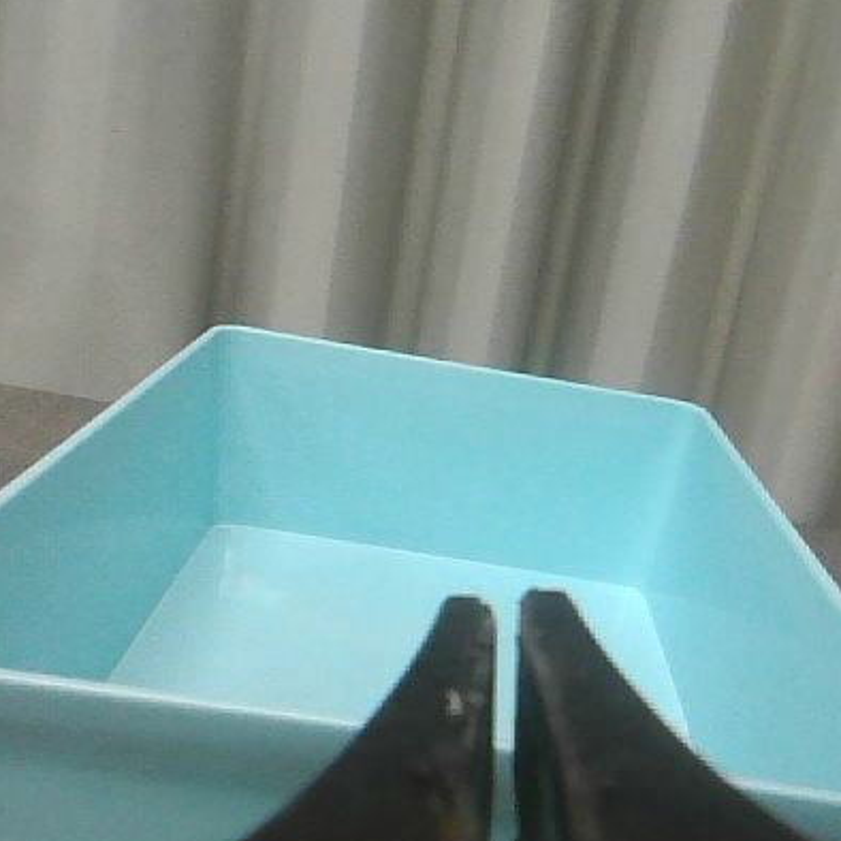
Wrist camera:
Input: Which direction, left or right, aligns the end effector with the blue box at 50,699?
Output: left
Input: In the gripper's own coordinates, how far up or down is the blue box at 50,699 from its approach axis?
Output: down: 0.049 metres
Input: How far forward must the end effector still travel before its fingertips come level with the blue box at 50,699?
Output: about 0.075 metres
